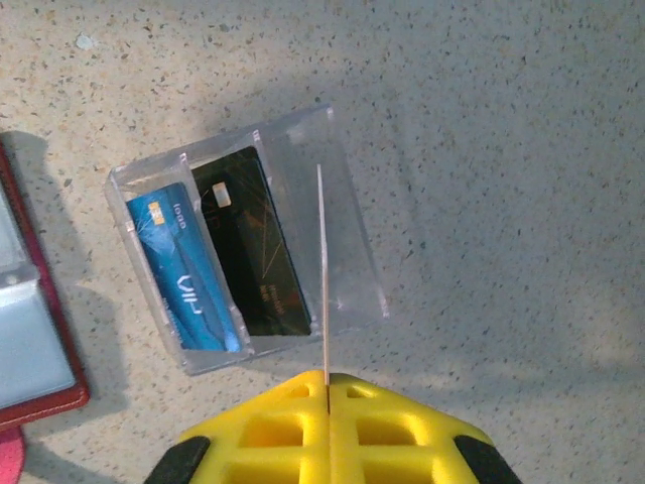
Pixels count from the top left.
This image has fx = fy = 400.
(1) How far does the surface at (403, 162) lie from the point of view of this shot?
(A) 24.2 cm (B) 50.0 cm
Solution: (A)
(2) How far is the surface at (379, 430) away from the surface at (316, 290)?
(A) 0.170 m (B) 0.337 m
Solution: (A)
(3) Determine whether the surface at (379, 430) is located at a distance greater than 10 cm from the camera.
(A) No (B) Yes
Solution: (A)
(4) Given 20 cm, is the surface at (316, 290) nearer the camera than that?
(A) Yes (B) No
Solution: (B)
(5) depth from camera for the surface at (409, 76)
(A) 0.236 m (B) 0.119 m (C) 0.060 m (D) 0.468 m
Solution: (A)
